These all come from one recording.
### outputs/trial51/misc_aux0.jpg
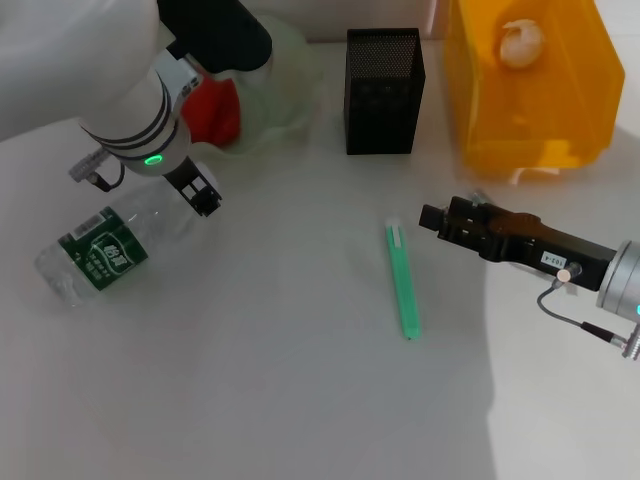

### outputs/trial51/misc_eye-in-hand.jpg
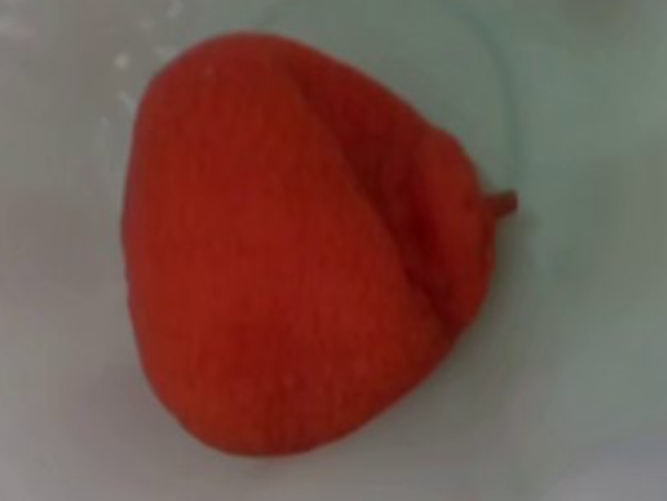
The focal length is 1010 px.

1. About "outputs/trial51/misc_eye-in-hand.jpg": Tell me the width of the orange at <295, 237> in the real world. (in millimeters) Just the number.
75
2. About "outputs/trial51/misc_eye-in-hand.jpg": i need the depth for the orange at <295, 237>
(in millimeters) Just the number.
189
